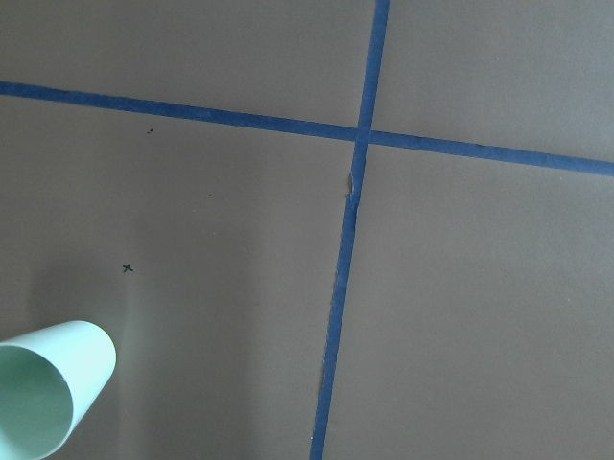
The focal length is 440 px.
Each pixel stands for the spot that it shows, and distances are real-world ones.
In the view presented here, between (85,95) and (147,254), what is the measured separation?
0.127 meters

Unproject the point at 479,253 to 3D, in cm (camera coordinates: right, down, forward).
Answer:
(13.1, 1.9, 33.9)

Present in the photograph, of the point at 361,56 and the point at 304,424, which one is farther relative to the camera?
the point at 304,424

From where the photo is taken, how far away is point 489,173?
33.4 cm

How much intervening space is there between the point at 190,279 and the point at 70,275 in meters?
0.093

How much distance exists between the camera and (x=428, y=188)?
335 millimetres

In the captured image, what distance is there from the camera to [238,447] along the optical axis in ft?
1.160

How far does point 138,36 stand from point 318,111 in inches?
5.63

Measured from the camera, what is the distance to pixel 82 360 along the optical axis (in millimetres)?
291

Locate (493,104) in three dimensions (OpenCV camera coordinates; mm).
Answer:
(138, -92, 329)

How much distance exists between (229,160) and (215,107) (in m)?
0.040

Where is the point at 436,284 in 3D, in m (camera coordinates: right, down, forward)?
(0.099, 0.043, 0.341)

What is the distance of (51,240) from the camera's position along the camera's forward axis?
340mm

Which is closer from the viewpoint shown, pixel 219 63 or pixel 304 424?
pixel 219 63

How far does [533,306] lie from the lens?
1.122ft

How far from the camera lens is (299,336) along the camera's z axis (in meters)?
0.345

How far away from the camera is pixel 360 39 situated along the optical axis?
326 millimetres

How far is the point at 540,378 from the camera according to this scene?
1.138 ft

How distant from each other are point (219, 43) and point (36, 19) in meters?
0.136

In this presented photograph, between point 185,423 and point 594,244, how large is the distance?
1.137 ft
